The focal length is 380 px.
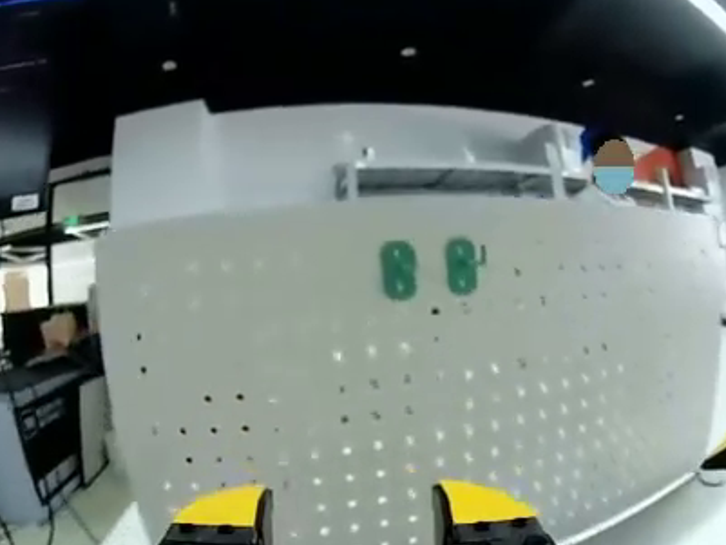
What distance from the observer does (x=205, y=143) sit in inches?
102.43

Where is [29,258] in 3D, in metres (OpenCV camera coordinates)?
(-3.330, -0.242, 2.792)

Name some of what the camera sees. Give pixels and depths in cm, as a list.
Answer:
- white perforated mounting plate (520, 370): 30.3 cm

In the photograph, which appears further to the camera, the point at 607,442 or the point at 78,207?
the point at 78,207

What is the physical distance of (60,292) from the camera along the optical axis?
2837mm

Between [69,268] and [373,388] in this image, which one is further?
[69,268]

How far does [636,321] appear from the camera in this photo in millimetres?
328

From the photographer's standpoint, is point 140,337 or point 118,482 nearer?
point 140,337

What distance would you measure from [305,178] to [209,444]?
2667mm

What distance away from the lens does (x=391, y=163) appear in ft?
7.587

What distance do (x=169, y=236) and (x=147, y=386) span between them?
119 mm

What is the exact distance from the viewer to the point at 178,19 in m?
1.740

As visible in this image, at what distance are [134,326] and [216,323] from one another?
2.73 inches

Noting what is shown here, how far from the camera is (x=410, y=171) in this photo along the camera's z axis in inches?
95.10

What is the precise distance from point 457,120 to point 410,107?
41.2 centimetres

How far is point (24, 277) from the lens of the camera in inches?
108.56

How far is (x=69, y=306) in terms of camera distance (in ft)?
8.188

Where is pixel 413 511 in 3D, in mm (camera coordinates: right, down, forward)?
(46, 204, 283)
